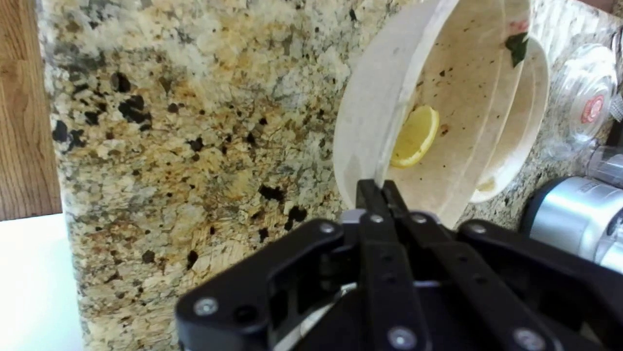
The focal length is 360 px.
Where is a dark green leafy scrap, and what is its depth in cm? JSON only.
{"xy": [518, 40], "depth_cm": 23.8}
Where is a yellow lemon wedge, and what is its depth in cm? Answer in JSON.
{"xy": [418, 132], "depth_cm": 27.3}
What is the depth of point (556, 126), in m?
0.62
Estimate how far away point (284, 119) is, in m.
0.32
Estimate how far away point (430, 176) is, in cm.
28.5
